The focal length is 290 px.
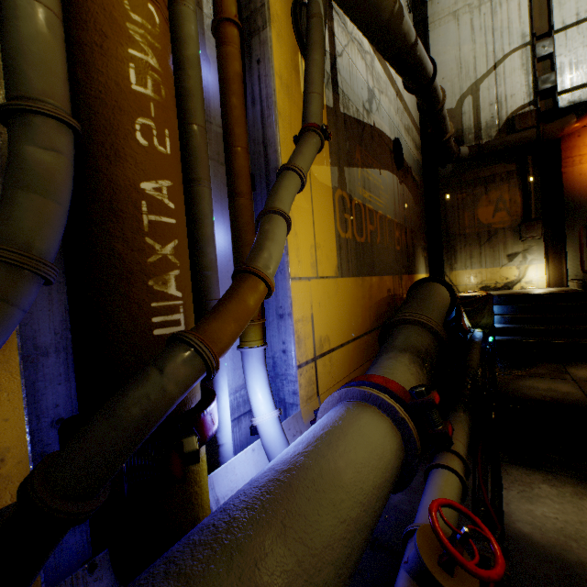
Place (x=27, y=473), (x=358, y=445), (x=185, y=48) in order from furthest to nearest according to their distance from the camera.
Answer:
(x=185, y=48)
(x=358, y=445)
(x=27, y=473)

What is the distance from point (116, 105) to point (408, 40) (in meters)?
4.32

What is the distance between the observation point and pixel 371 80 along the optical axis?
6.42 metres

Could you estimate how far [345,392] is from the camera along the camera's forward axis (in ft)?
9.05

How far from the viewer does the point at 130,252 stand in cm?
173

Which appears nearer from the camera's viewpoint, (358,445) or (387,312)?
(358,445)

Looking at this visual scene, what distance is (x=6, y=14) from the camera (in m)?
1.34

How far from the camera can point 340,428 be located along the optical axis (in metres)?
2.21

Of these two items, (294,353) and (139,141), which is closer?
(139,141)

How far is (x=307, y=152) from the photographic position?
317 cm

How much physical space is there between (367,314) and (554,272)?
7961mm

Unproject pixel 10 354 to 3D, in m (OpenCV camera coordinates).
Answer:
(-1.39, 0.30, 1.44)

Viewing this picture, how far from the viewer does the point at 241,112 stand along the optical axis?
9.73 ft

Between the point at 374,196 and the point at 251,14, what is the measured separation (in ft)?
12.3

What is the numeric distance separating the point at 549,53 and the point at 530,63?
1.62ft

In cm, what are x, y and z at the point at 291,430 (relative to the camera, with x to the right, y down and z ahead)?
(-3, 153, 328)

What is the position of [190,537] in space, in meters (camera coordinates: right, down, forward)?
(-0.48, 1.13, 1.36)

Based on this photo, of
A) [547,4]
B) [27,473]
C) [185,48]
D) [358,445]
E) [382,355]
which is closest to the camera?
[27,473]

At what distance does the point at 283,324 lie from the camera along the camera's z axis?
3.54m

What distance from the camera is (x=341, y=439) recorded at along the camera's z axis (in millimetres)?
2082

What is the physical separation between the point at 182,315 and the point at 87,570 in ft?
4.90

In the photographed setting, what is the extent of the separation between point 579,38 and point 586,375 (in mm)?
10353

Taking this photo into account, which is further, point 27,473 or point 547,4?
point 547,4
